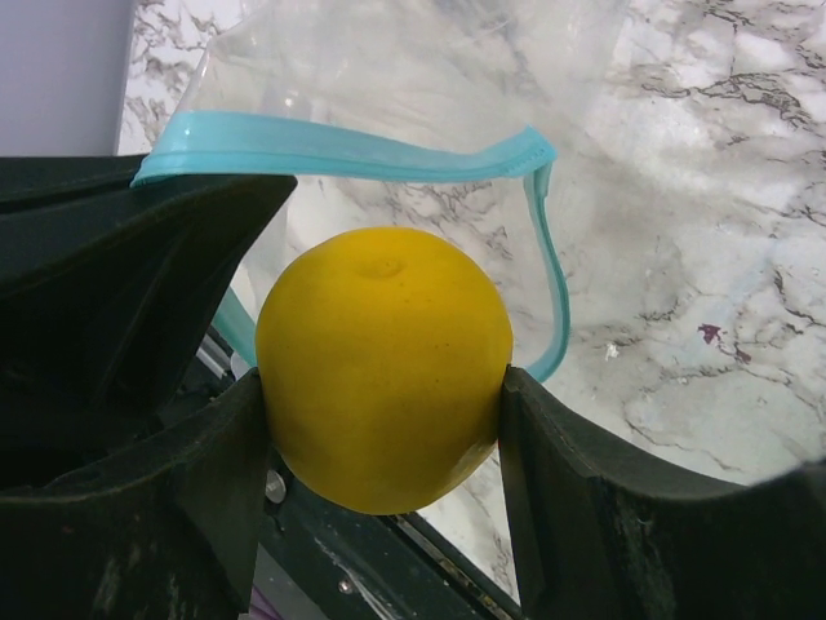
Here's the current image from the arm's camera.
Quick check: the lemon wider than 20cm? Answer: no
